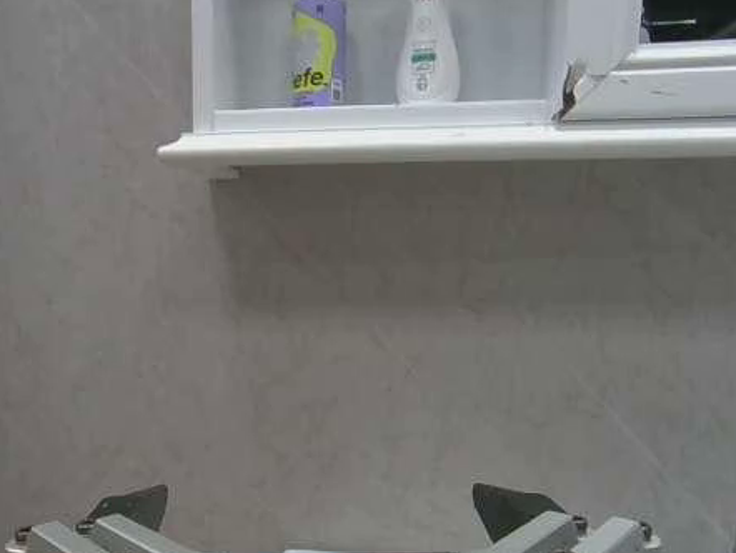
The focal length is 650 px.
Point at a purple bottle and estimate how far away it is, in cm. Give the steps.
Location: (320, 14)
Edge pixels: (293, 32), (344, 33)
Size in pixels = √((344 - 293)² + (33 - 32)²) = 51 px
True size ≈ 4.2 cm
Distance = focal length · true size / size in pixels = 650 · 4.2 / 51 = 53.5 cm
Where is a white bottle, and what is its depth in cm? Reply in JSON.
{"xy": [427, 79], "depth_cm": 49.8}
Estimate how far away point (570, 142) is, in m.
0.447
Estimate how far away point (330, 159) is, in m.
0.489
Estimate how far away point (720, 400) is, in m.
0.563
